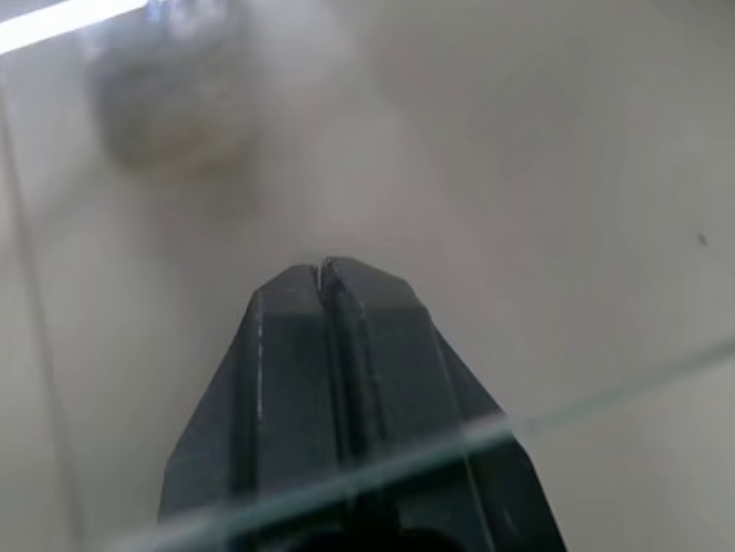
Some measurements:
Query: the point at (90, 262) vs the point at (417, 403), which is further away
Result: The point at (90, 262).
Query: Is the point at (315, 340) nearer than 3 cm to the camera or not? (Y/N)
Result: N.
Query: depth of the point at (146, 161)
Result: 11.3 cm.
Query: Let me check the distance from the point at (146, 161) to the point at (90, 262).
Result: 1.9 cm.
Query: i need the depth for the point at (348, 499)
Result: 6.3 cm.
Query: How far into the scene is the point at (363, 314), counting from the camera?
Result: 7.6 cm.
